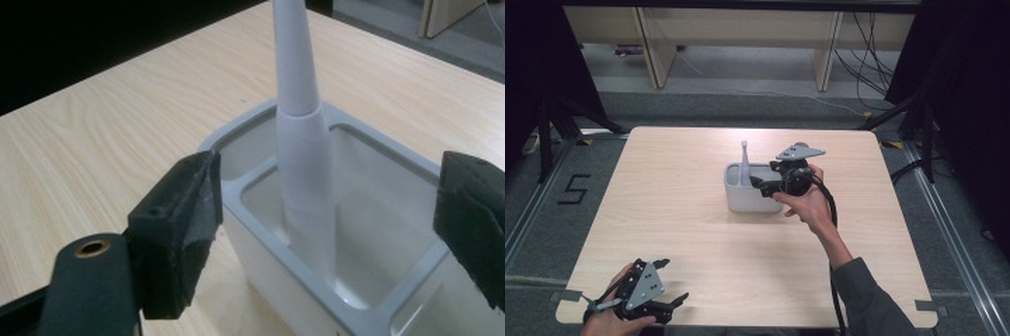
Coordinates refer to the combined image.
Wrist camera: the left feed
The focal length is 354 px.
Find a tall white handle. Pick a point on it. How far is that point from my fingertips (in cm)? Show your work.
Where the fingertips would meet: at (324, 176), depth: about 11.2 cm
Tall white handle: at (302, 117), depth: about 12.6 cm
Forward = object depth - fingertip depth = 12.6 - 11.2 = 1.4 cm
Right of the fingertips: about -0.6 cm
Down from the fingertips: about -2.0 cm
Distance = sqrt(forward^2 + right^2 + down^2) = sqrt(1.4^2 + (-0.6)^2 + (-2.0)^2) = 2.5 cm
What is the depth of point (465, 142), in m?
0.32
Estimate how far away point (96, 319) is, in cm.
4.9
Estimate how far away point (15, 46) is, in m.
0.43
